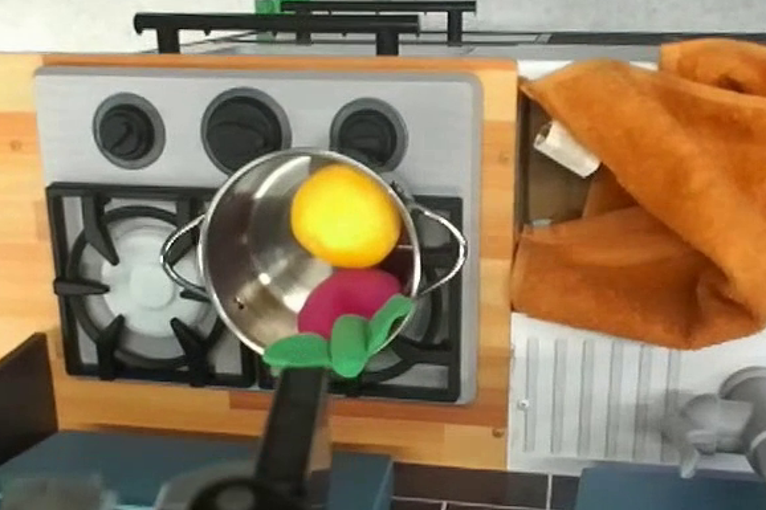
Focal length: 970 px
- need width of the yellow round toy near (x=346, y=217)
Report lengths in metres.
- That'd be about 0.062 metres.
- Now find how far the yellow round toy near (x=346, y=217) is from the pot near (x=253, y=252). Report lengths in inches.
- roughly 3.2 inches
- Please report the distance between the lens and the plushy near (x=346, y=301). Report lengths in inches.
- 21.6 inches or so.
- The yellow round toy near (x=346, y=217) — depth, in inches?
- Roughly 21.0 inches from the viewpoint.
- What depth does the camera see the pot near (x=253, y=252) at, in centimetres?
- About 58.6 centimetres.
